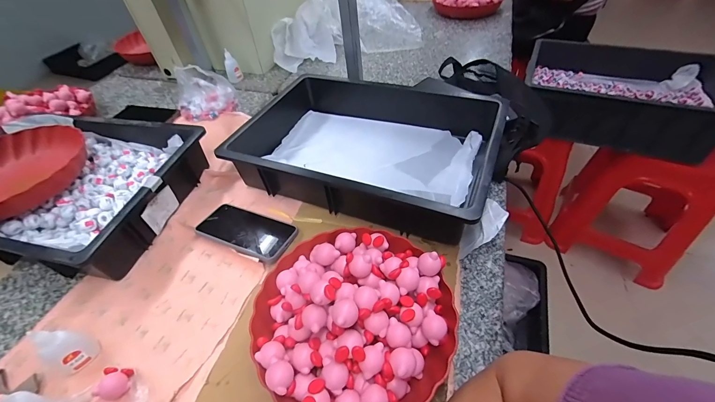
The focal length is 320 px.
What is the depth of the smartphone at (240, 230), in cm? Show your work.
Edge pixels: (208, 216), (286, 249)
Actual size across the view ≈ 14.3 cm
Size in pixels = √((286 - 208)² + (249 - 216)²) = 85 px
Distance from the camera = focal length × actual size / size in pixels = 320 × 14.3 / 85 = 53.8 cm
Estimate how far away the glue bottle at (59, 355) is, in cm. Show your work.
Edge pixels: (35, 350), (100, 350)
Actual size across the view ≈ 8.1 cm
Size in pixels = 100 - 35 = 65 px
Distance from the camera = focal length × actual size / size in pixels = 320 × 8.1 / 65 = 39.9 cm
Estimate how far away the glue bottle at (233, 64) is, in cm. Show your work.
Edge pixels: (224, 48), (239, 82)
Actual size across the view ≈ 10.3 cm
Size in pixels = √((239 - 224)² + (82 - 48)²) = 37 px
Distance from the camera = focal length × actual size / size in pixels = 320 × 10.3 / 37 = 89.1 cm
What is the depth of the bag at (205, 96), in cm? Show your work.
Edge pixels: (178, 99), (237, 99)
Actual size across the view ≈ 15.4 cm
Size in pixels = 237 - 178 = 59 px
Distance from the camera = focal length × actual size / size in pixels = 320 × 15.4 / 59 = 83.5 cm
